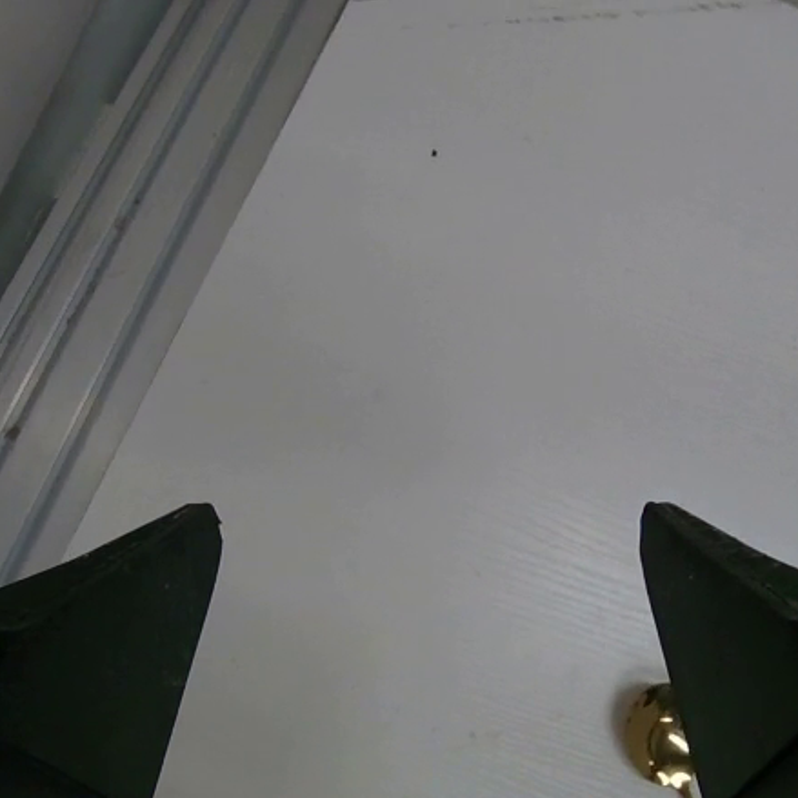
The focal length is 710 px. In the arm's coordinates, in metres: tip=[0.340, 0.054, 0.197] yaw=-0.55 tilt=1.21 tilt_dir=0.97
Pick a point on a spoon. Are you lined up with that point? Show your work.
Spoon: at (655, 738)
Going straight down, the gripper lands at: (384, 602)
Offset right in the picture ≈ 0.119 m
Offset up in the picture ≈ -0.060 m
Picture right, in the arm's axes = (cos(yaw), sin(yaw)) = (cos(-0.55), sin(-0.55)) = (0.853, -0.523)
Picture up, in the arm's axes = (-sin(yaw), cos(yaw)) = (0.523, 0.853)
Move = offset right × picture right + offset up × picture up = 0.119 × (0.853, -0.523) + (-0.060) × (0.523, 0.853) = (0.070, -0.113) m
Target = tip + move = (0.340, 0.054) + (0.070, -0.113) = (0.410, -0.059) m
Length of the move = √(0.070² + (-0.113)²) = 0.133 m
Lined up (within 0.02 m)? 0.133 ≥ 0.02, so no
